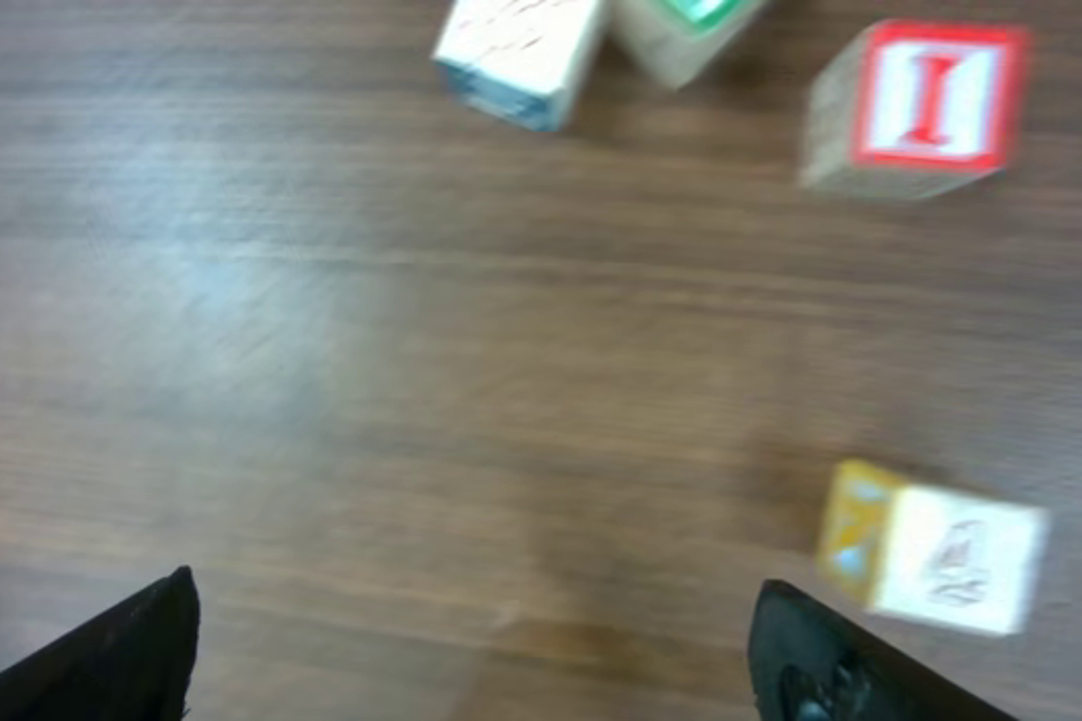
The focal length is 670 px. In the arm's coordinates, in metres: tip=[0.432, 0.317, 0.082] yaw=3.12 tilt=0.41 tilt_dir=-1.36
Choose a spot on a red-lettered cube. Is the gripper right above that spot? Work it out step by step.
Red-lettered cube: pixel (916, 95)
Where the gripper would land: (508, 485)
Error right in the picture ≈ 0.087 m
Error up in the picture ≈ 0.091 m
Picture right, in the arm's axes = (cos(yaw), sin(yaw)) = (cos(3.12), sin(3.12)) = (-1.000, 0.022)
Picture up, in the arm's axes = (-sin(yaw), cos(yaw)) = (-0.022, -1.000)
Move = error right × picture right + error up × picture up = 0.087 × (-1.000, 0.022) + 0.091 × (-0.022, -1.000) = (-0.089, -0.089) m
Goal = tip + move = (0.432, 0.317) + (-0.089, -0.089) = (0.343, 0.228) m
Length of the move = √((-0.089)² + (-0.089)²) = 0.126 m
Lined up (within 0.02 m)? 0.126 ≥ 0.02, so no
